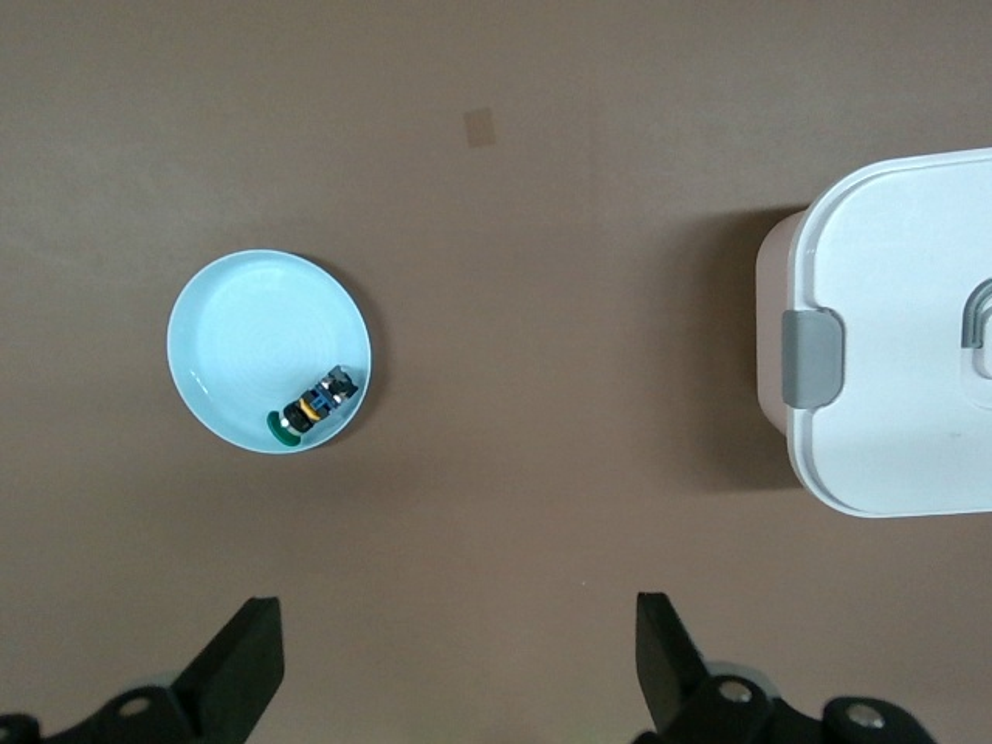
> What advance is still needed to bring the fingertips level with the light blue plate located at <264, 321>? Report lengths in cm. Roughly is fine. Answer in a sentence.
Along the tool axis, the light blue plate located at <264, 321> sits beyond the tool tip by 39cm.
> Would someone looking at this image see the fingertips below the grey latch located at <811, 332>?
Yes.
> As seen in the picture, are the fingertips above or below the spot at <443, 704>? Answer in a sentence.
In the picture, the fingertips are above the spot at <443, 704>.
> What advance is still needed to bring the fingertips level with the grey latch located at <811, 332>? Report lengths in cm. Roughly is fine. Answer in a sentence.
Along the tool axis, the grey latch located at <811, 332> sits beyond the tool tip by 22cm.
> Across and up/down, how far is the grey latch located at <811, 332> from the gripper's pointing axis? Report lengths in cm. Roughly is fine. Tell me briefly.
The gripper should go 21cm to the right and 7cm up.
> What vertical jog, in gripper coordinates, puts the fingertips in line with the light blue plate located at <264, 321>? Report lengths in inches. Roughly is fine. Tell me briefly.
It's 3in up.
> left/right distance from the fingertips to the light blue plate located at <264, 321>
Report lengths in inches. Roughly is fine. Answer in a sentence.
Seen from the wrist camera, the light blue plate located at <264, 321> is offset from the fingertips by 8in to the left.
